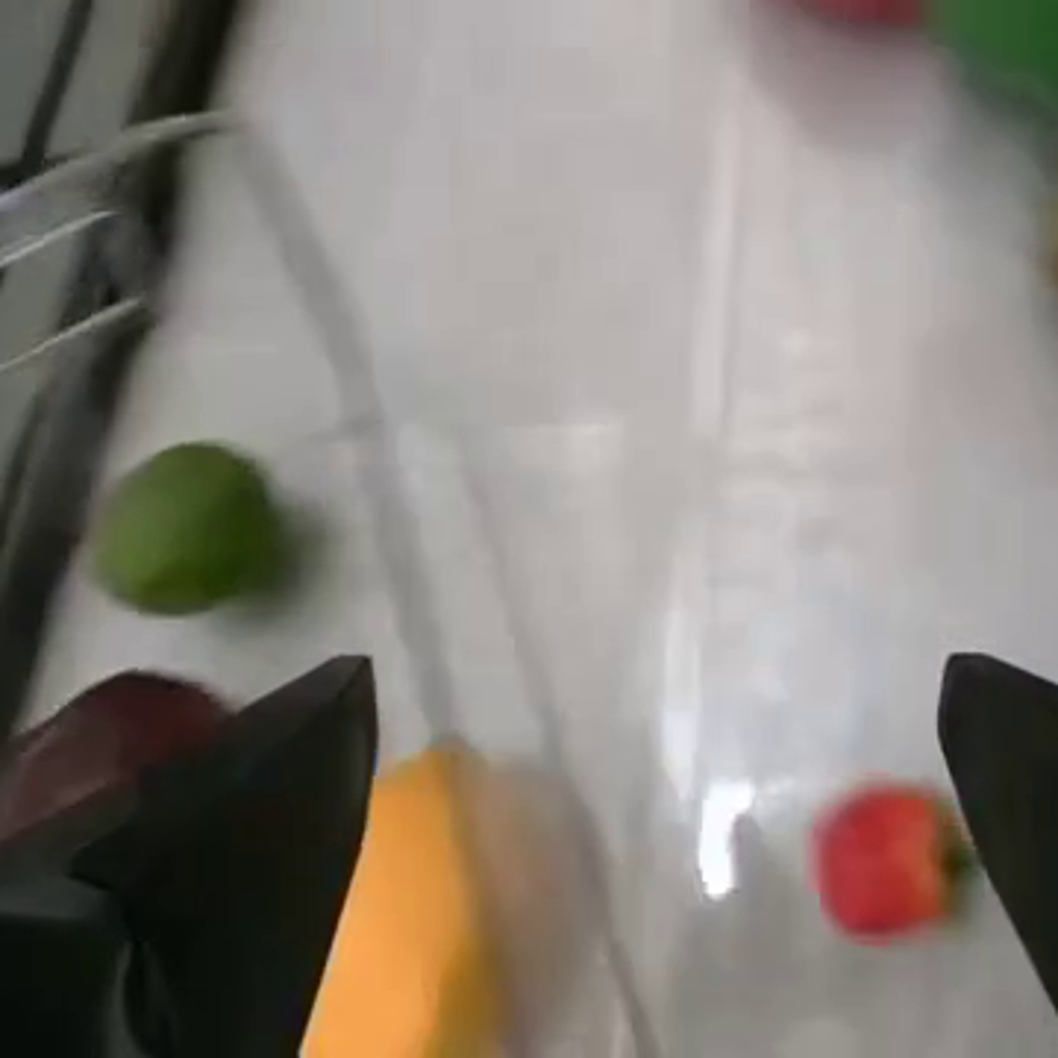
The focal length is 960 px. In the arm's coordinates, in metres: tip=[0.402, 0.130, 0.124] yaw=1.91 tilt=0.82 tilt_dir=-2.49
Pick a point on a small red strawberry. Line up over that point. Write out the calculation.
Small red strawberry: pixel (886, 862)
Going straight down, the gripper lands at: (787, 833)
Offset right in the image ≈ 0.022 m
Offset up in the image ≈ -0.010 m
Image right, in the arm's axes = (cos(yaw), sin(yaw)) = (cos(1.91), sin(1.91)) = (-0.333, 0.943)
Image up, in the arm's axes = (-sin(yaw), cos(yaw)) = (-0.943, -0.333)
Move = offset right × image right + offset up × image up = 0.022 × (-0.333, 0.943) + (-0.010) × (-0.943, -0.333) = (0.002, 0.024) m
New position = tip + move = (0.402, 0.130) + (0.002, 0.024) = (0.404, 0.154) m
Distance to move = √(0.002² + 0.024²) = 0.024 m
Lined up to begin with (within 0.02 m)? 0.024 ≥ 0.02, so no
